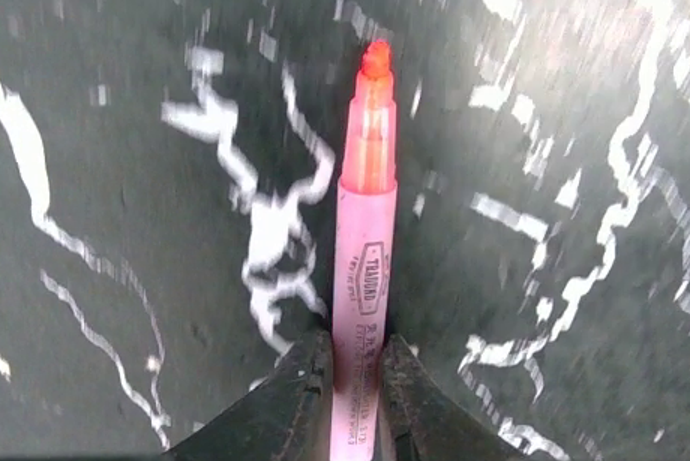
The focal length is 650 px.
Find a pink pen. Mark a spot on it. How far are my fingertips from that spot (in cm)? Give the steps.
Where the fingertips would meet: pixel (354, 342), depth ≈ 14.9 cm
Pink pen: pixel (365, 186), depth ≈ 12.1 cm
Ahead = object depth - fingertip depth = 12.1 - 14.9 = -2.8 cm
Right of the fingertips ≈ 0.2 cm
Down from the fingertips ≈ -3.2 cm
Distance = √(ahead² + right² + down²) = √((-2.8)² + 0.2² + (-3.2)²) = 4.3 cm
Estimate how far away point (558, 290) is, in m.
0.141
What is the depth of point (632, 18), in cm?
11.0
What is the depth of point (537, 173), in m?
0.126
